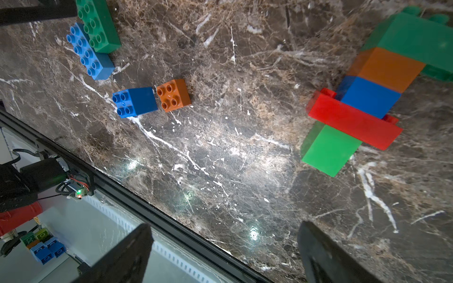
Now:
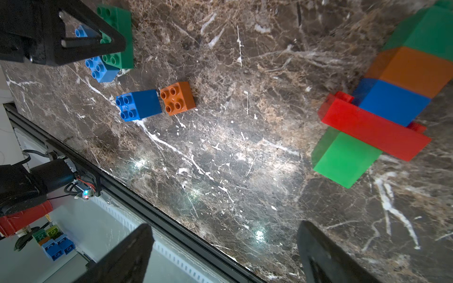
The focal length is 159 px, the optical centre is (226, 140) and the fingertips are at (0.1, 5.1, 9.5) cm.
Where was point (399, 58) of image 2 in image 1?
[374, 57]
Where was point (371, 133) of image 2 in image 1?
[351, 125]
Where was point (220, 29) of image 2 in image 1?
[214, 29]
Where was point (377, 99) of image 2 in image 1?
[356, 95]
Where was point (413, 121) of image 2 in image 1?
[388, 114]
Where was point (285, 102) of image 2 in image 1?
[276, 98]
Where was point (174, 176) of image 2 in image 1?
[169, 172]
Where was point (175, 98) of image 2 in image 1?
[171, 94]
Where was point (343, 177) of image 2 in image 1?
[329, 167]
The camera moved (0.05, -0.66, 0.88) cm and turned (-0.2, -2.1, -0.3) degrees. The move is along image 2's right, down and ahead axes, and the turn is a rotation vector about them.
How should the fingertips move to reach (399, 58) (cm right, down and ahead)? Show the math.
Same point in image 1: (374, 57)
Lens distortion: small
Corrected for the turn = (374, 57) rotated by (0.2, 2.1, 0.3) degrees = (386, 54)
Disparity in x = 386 - 399 = -13 px
Pixels from centre = 386 - 226 = 160 px
Depth = (focal length × move right - pixels from centre × move ahead) / disparity = (159 × 0.05 - 160 × 0.88) / (-13) = (7.95 - 140.8) / (-13) = -132.85 / (-13) = 10.2 cm
Right of the camera ≈ 11.2 cm
Down from the camera ≈ -5.0 cm
From the fingertips = (right, down, depth) - fingertips = (11.2, -5.0, 10.2) - (0.1, 5.1, 9.5) = (11.1, -10.1, 0.7) cm
Would the fingertips close on that exact spot? no
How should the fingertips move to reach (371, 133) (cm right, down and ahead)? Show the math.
Same point in image 1: (351, 125)
Lens distortion: small
Corrected for the turn = (351, 125) rotated by (0.2, 2.1, 0.3) degrees = (361, 125)
Disparity in x = 361 - 371 = -10 px
Pixels from centre = 361 - 226 = 135 px
Depth = (focal length × move right - pixels from centre × move ahead) / disparity = (159 × 0.05 - 135 × 0.88) / (-10) = (7.95 - 118.8) / (-10) = -110.85 / (-10) = 11.1 cm
Right of the camera = (x - centre x) × depth / focal length = (371 - 226) × 11.1 / 159 = 10.1 cm
Down from the camera = (y - centre y) × depth / focal length = (133 - 140) × 11.1 / 159 = -0.5 cm
From the fingertips = (right, down, depth) - fingertips = (10.1, -0.5, 11.1) - (0.1, 5.1, 9.5) = (10.0, -5.6, 1.6) cm
Would the fingertips close on that exact spot? no
